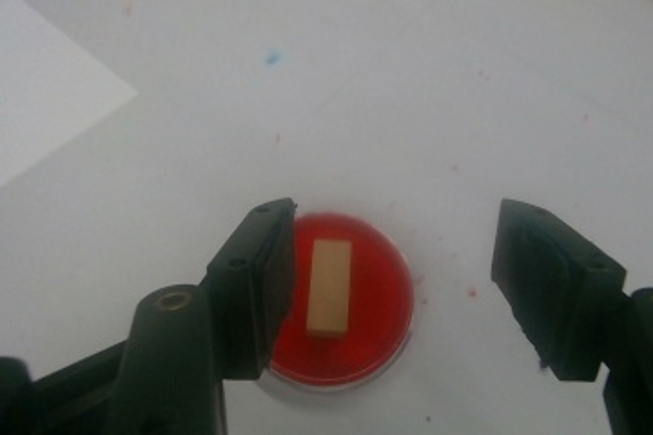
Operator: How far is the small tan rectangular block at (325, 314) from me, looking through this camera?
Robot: I'd estimate 6 inches.
